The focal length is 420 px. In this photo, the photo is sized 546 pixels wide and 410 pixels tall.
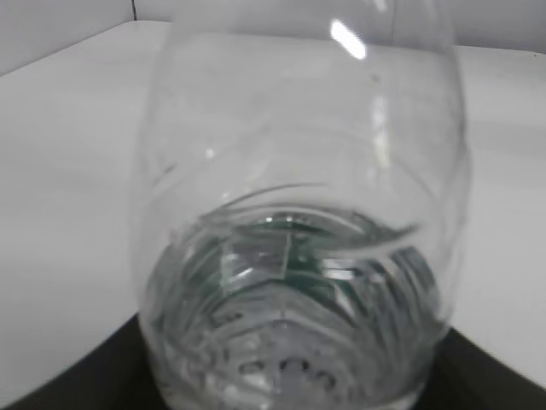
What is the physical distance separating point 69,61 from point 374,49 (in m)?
0.349

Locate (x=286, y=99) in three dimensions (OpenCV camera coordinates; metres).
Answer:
(0.012, -0.085, 0.390)

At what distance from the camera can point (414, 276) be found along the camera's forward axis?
0.211 m

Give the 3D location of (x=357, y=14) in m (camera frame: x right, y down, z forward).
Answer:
(0.102, -0.211, 0.508)

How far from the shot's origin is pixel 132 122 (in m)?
0.350

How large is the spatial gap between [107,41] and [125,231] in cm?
38.3

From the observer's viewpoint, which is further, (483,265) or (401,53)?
(401,53)

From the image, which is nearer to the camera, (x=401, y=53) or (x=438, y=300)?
(x=438, y=300)

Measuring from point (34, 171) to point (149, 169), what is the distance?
0.249 ft

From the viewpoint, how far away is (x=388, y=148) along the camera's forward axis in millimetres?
323

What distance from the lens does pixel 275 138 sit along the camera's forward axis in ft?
1.086

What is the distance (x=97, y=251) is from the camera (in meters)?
0.224

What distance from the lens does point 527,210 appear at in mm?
260

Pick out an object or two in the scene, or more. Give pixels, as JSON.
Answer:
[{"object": "clear bottle", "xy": [299, 213]}]

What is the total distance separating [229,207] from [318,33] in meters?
0.338

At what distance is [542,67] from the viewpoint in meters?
0.481

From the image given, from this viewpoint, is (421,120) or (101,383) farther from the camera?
(421,120)

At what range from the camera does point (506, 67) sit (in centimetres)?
47.9
